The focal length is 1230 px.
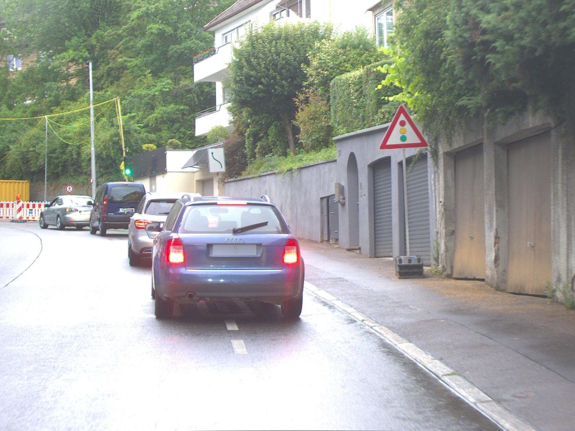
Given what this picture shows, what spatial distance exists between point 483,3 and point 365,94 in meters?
19.0

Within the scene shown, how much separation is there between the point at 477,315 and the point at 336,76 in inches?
914

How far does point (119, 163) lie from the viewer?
66009 millimetres

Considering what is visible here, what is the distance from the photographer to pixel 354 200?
2871cm

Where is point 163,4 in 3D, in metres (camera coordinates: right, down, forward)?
(-7.18, -12.18, 71.37)

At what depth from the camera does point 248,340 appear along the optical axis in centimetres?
1282

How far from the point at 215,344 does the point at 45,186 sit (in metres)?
63.4

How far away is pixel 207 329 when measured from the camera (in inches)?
538

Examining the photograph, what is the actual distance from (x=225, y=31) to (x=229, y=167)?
21.1 m

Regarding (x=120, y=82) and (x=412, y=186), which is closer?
(x=412, y=186)

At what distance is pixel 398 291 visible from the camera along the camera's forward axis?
58.3 feet

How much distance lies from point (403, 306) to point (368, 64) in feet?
71.1

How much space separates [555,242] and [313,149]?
88.4 feet

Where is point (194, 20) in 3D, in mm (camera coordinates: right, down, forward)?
(-5329, -11145, 70727)

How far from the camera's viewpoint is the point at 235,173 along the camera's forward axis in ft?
153

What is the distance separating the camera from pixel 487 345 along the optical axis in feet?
38.0

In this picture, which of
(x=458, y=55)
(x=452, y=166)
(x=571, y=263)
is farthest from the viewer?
(x=452, y=166)

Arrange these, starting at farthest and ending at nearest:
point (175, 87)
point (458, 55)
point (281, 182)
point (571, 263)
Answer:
point (175, 87) > point (281, 182) > point (458, 55) > point (571, 263)

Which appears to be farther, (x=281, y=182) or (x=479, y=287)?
(x=281, y=182)

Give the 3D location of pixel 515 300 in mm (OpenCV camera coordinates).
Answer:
(2954, 1096, 15971)

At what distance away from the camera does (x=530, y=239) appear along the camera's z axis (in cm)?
1663

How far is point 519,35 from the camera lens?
1176 centimetres
